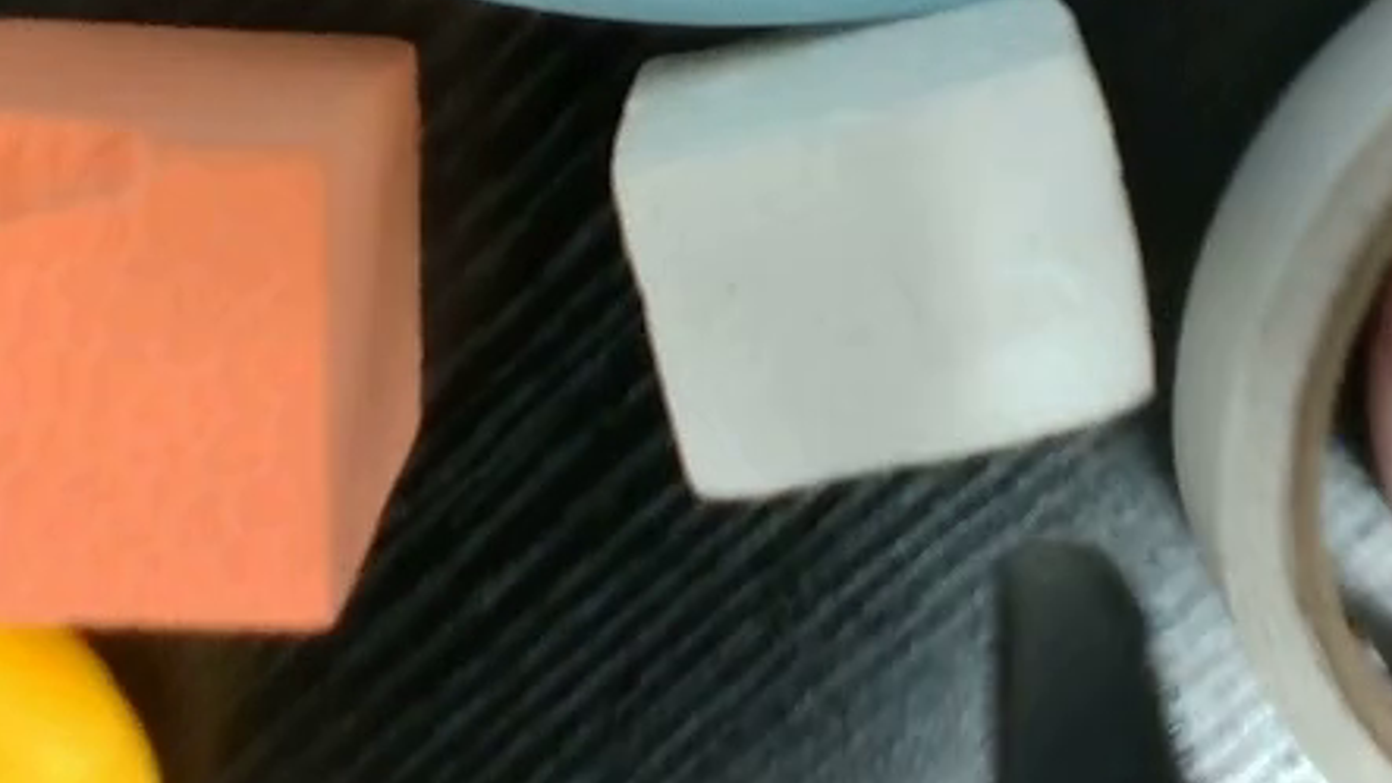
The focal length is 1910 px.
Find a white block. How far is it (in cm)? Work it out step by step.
Position in the image: (878, 227)
Opposite edges: (643, 291), (1122, 198)
Apparent size = sqrt((1122 - 643)^2 + (291 - 198)^2) = 488 px
Actual size ≈ 3.4 cm
Depth = focal length * actual size / apparent size = 1910 * 3.4 / 488 = 13.3 cm
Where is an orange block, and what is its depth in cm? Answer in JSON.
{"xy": [102, 262], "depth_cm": 12.8}
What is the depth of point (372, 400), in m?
0.15
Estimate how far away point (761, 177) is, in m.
0.13
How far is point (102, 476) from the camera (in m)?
0.13
